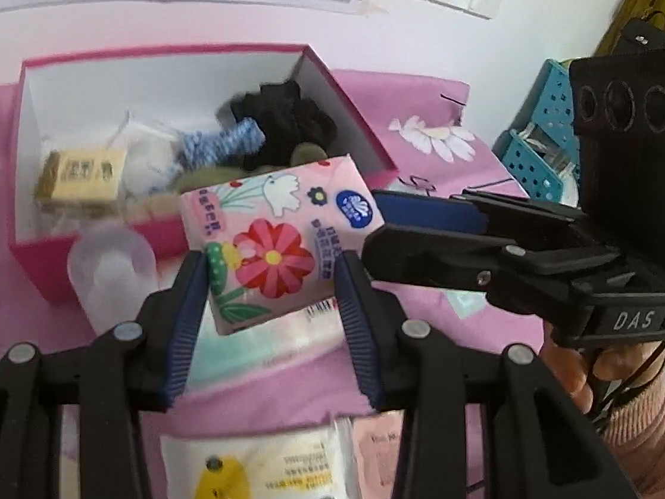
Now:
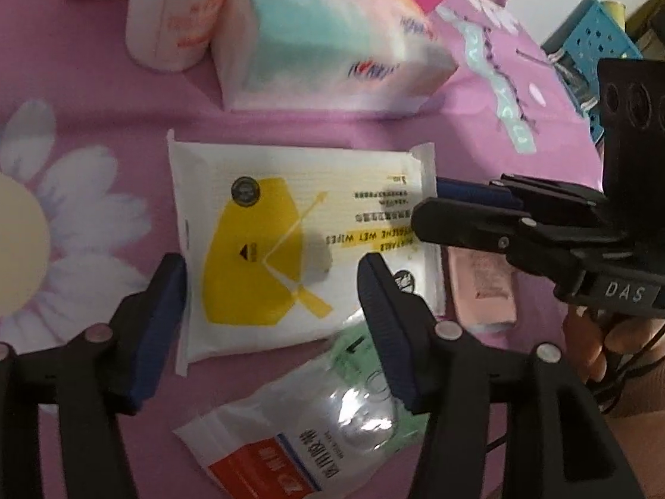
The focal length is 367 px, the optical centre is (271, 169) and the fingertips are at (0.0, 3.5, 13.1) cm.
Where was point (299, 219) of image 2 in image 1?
[247, 475]
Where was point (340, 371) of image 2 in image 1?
out of view
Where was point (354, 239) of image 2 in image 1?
[285, 484]
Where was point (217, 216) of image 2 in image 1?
[198, 478]
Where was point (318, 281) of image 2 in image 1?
out of view
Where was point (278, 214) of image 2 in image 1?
[234, 472]
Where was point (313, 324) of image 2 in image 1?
out of view
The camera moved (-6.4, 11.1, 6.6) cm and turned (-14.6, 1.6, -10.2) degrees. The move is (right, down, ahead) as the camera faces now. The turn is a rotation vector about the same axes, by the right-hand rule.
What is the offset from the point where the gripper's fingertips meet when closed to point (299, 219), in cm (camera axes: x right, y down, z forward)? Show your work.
In image 1: (247, 475)
Lens distortion: too large to triangulate
Depth by eye ≈ 13.5 cm
Right of the camera = (x - centre x) · depth / focal length = (299 - 271) · 13.5 / 367 = 1.0 cm
Down from the camera = (y - centre y) · depth / focal length = (219 - 169) · 13.5 / 367 = 1.8 cm
From the fingertips = (right, down, depth) - fingertips = (1.0, 1.8, 13.5) - (0.0, 3.5, 13.1) = (1.0, -1.7, 0.4) cm
Would closing now pinch that exact spot? maybe
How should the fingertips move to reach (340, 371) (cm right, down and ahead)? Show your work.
In image 1: out of view, so can't triangulate
Depth by eye ≈ 12.7 cm
Right of the camera ≈ 2.7 cm
Down from the camera ≈ 8.0 cm
From the fingertips = (right, down, depth) - fingertips = (2.7, 8.0, 12.7) - (0.0, 3.5, 13.1) = (2.7, 4.5, -0.4) cm
Would closing now pinch that exact spot? no
